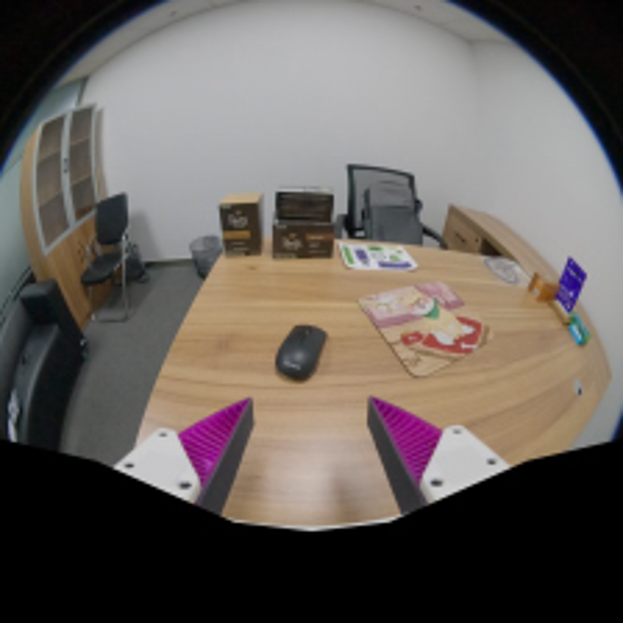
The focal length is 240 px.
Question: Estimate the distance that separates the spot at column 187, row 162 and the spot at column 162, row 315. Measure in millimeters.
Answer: Roughly 1140 millimeters in a straight line.

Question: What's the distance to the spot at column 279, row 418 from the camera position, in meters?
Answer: The spot at column 279, row 418 sits about 0.296 meters away.

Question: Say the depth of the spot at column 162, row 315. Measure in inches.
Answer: About 58.5 inches from the camera.

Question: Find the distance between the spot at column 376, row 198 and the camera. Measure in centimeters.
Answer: Approximately 115.1 centimeters.

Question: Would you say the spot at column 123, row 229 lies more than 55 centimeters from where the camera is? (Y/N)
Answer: Y

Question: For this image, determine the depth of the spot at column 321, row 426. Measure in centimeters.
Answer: About 28.9 centimeters.

